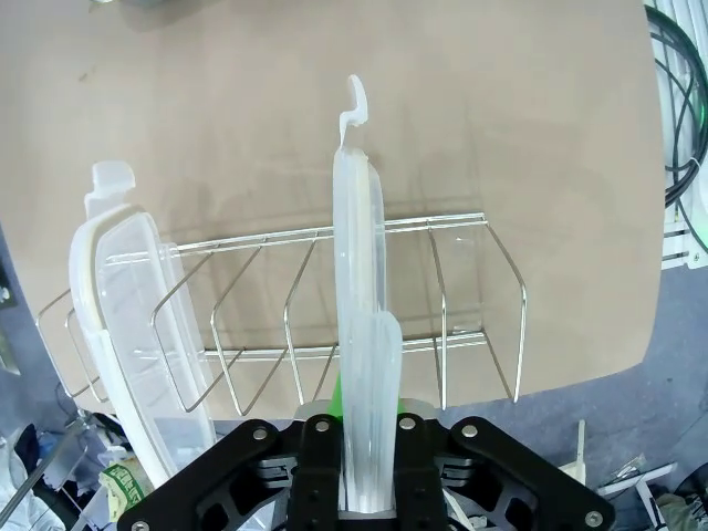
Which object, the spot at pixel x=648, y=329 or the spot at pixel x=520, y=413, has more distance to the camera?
The spot at pixel x=520, y=413

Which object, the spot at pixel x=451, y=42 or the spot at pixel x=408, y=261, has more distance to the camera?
The spot at pixel x=408, y=261

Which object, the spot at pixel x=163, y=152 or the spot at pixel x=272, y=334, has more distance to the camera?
The spot at pixel x=272, y=334

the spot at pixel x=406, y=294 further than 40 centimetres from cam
No

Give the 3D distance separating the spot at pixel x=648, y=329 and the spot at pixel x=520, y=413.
123.0 centimetres

